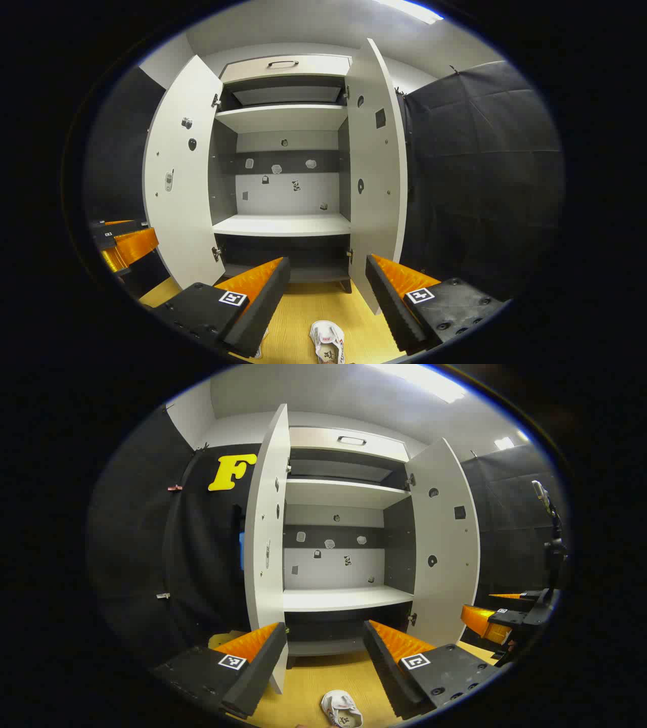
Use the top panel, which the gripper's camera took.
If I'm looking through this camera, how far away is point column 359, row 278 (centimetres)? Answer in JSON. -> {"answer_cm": 38}
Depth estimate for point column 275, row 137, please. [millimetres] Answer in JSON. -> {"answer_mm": 708}
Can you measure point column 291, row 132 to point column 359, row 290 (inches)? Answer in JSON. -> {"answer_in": 31}
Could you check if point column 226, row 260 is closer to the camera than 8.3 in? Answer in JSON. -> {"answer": false}
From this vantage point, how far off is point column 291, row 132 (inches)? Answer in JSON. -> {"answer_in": 28}
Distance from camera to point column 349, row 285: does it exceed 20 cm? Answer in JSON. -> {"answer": true}
